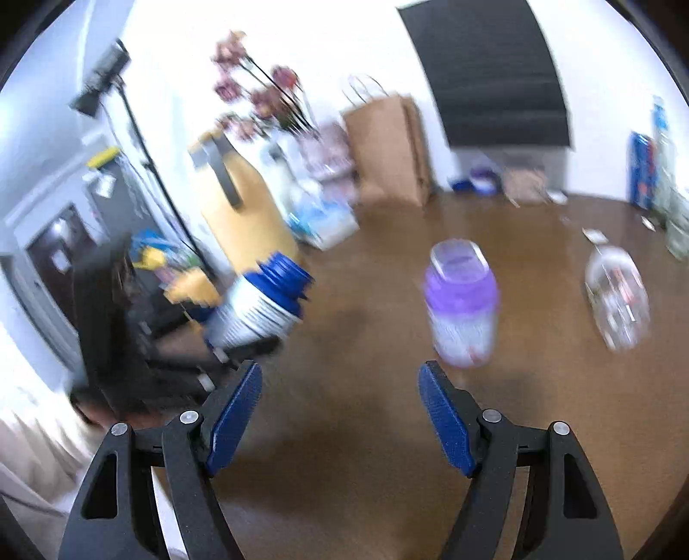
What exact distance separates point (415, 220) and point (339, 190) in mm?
268

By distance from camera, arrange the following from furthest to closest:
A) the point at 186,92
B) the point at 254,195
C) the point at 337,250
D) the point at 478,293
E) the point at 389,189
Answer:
the point at 186,92 → the point at 389,189 → the point at 337,250 → the point at 254,195 → the point at 478,293

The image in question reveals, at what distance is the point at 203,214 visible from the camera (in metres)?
0.427

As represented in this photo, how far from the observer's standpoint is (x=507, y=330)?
0.753ft

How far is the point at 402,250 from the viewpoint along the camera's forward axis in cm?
42.1

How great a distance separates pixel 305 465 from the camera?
196mm

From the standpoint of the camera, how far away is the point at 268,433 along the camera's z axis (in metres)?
0.234

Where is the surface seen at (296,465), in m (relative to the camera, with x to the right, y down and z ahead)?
(-0.040, 0.153, 0.199)

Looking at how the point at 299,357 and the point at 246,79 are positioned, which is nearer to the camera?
the point at 299,357

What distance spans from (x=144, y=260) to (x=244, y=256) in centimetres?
236.2

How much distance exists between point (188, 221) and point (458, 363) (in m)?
2.007

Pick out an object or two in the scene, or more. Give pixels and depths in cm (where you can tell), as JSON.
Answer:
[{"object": "clear plastic bottle", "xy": [618, 297]}, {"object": "purple jar", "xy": [461, 306], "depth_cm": 18.6}]

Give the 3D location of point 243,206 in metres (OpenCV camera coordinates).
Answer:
(-0.166, -0.147, 0.411)

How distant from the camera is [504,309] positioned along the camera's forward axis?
0.251 m

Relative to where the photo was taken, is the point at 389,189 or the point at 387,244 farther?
the point at 389,189

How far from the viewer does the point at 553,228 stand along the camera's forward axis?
31.9 cm

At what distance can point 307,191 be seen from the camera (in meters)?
0.508

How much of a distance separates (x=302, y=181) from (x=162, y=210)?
6.775 feet
